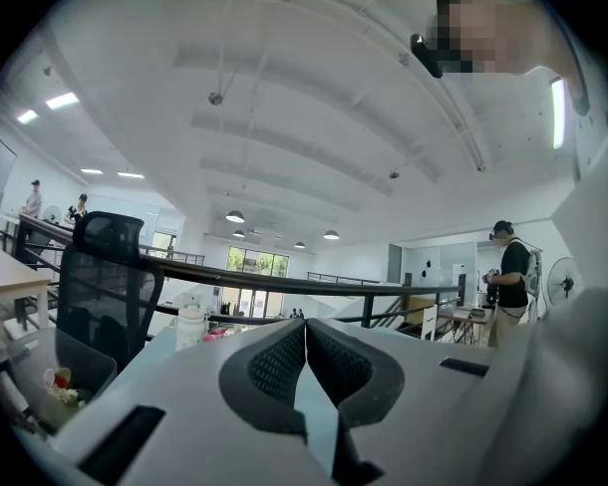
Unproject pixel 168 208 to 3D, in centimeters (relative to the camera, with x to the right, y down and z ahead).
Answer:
(-443.5, -115.6, 390.8)

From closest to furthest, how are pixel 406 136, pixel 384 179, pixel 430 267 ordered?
pixel 406 136 < pixel 384 179 < pixel 430 267

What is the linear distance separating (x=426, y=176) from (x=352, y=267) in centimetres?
391.5

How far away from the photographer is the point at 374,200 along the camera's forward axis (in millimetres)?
4770

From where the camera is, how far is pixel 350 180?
4002 mm

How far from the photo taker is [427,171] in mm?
2741

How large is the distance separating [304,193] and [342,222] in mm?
2515

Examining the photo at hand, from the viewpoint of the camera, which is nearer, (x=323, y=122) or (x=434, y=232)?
(x=323, y=122)

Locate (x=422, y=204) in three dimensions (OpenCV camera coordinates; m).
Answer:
(3.190, -1.048, 3.429)

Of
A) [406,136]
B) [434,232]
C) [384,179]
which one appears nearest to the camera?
[406,136]

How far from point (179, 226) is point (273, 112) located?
14.371 ft

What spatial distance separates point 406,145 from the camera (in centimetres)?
237.8

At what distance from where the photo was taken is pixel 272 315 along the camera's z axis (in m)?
6.83

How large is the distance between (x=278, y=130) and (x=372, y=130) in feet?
5.93

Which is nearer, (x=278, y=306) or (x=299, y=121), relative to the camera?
(x=299, y=121)

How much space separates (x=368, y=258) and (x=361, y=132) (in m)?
3.99

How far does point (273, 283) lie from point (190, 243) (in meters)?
5.75

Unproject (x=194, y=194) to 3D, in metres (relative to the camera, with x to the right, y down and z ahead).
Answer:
(-3.537, -1.591, 4.149)

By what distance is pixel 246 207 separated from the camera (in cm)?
572.9

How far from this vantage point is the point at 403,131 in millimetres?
2106

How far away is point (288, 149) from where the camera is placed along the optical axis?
301.1 cm

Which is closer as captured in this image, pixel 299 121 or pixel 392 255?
pixel 299 121

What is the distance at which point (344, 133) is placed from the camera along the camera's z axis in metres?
2.55
